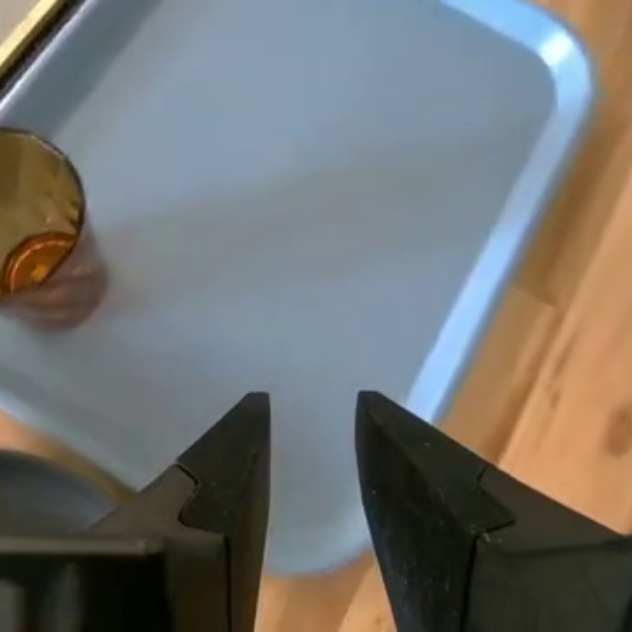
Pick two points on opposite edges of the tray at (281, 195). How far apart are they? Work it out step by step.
Actual span ≈ 35.1 cm
Edges: (33, 63), (478, 335)
Span in the image = √((478 − 33)² + (335 − 63)²) = 522 px
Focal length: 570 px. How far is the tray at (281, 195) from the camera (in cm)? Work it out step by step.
Depth = focal length × actual span ÷ span in the image = 570 × 35.1 ÷ 522 = 38.3 cm
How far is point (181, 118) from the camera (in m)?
0.41
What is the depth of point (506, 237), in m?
0.40
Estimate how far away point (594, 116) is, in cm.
44.0
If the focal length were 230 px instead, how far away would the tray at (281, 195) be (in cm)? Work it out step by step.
Depth = focal length × actual span ÷ span in the image = 230 × 35.1 ÷ 522 = 15.5 cm
